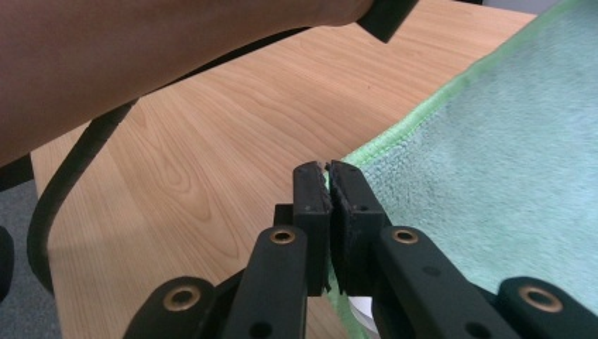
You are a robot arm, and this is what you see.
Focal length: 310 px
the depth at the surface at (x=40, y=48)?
The camera is 9.2 cm from the surface at (x=40, y=48).
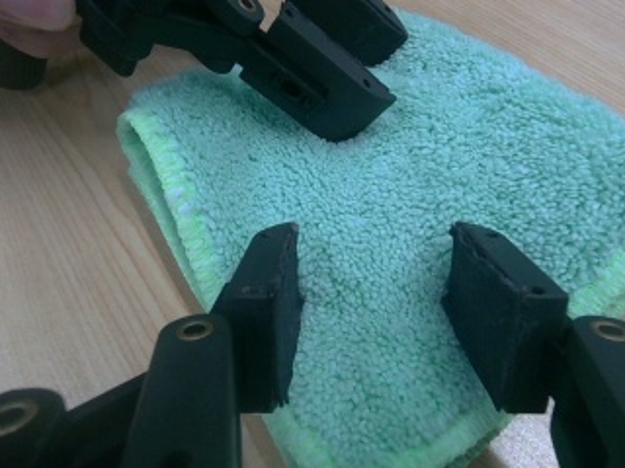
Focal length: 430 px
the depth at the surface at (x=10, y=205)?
The camera is 15.0 cm from the surface at (x=10, y=205).
